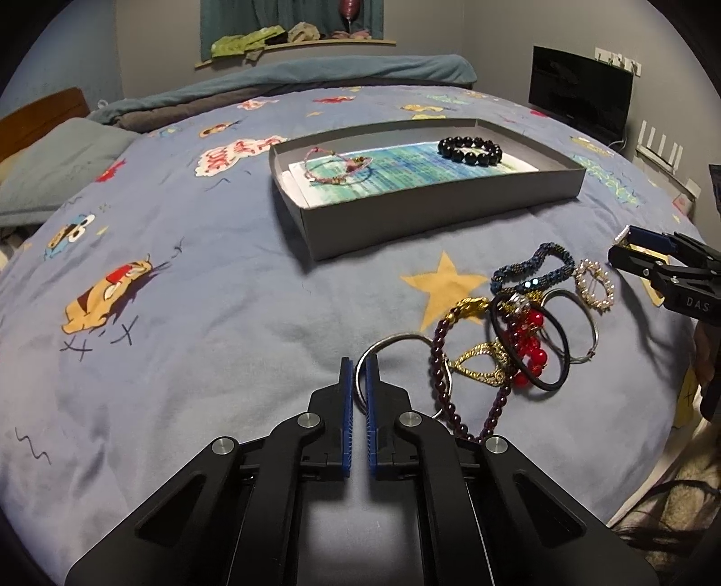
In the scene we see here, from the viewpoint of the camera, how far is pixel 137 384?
104mm

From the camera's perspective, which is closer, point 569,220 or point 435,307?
point 435,307

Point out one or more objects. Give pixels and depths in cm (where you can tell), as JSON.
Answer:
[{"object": "thin silver bangle", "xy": [396, 338]}, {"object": "black hair tie", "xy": [559, 347]}, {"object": "dark purple bead strand", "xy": [440, 361]}, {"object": "blue cartoon-print bedspread", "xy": [189, 316], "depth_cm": 13.2}]

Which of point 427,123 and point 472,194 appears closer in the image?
point 472,194

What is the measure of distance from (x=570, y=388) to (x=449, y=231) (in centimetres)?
12.6

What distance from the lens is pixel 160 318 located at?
0.430 ft

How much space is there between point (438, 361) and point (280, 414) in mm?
74

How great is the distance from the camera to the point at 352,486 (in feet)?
0.298

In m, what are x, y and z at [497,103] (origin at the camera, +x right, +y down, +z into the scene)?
(0.481, -0.686, 0.711)

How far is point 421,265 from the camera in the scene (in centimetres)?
16.0

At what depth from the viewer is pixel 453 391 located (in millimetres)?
118

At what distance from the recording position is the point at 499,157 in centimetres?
27.1

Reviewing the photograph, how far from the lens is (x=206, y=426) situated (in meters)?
0.097

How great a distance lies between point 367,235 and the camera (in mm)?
163

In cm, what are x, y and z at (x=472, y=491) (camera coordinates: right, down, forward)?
(3.1, 5.3, 5.8)

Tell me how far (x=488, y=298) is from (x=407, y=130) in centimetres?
26.7

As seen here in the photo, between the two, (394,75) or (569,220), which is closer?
(569,220)

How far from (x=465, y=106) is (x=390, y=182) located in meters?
0.612
